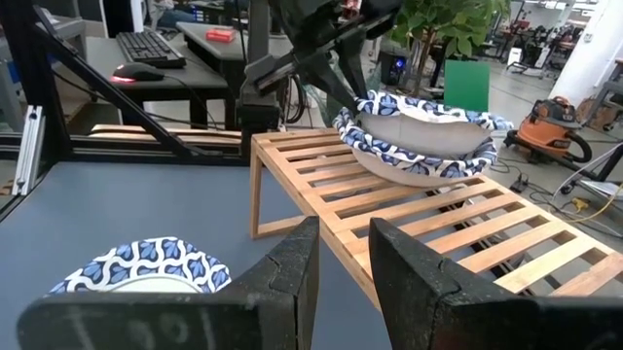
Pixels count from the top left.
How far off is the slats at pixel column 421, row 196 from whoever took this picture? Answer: The depth of the slats at pixel column 421, row 196 is 353 mm.
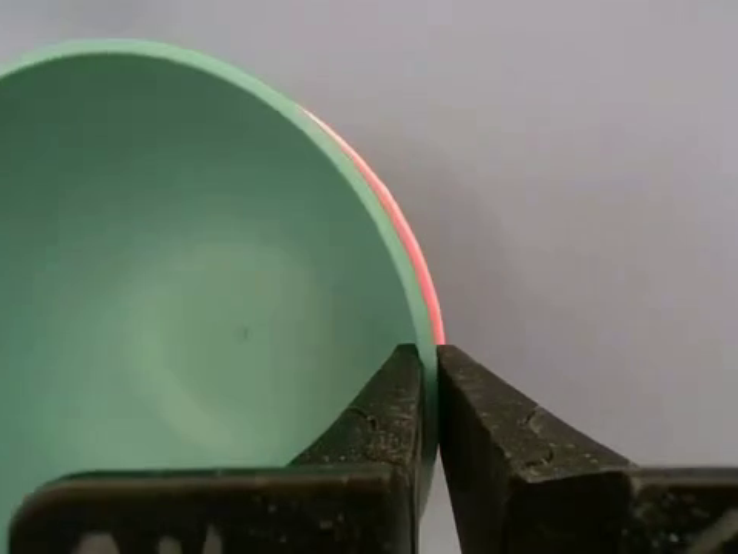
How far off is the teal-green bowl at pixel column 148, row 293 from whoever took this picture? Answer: The depth of the teal-green bowl at pixel column 148, row 293 is 159 mm.
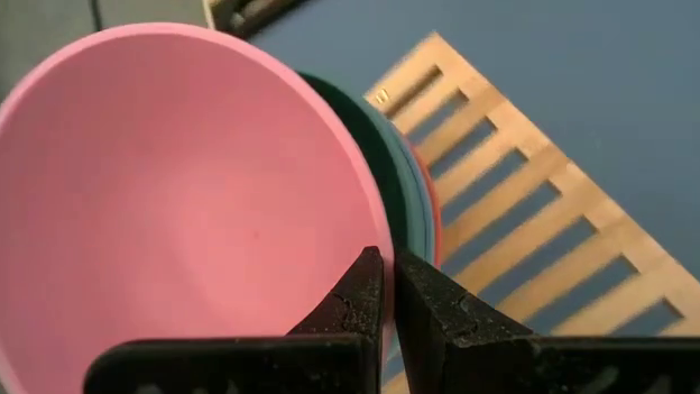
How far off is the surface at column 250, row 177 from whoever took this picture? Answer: The depth of the surface at column 250, row 177 is 149 mm.
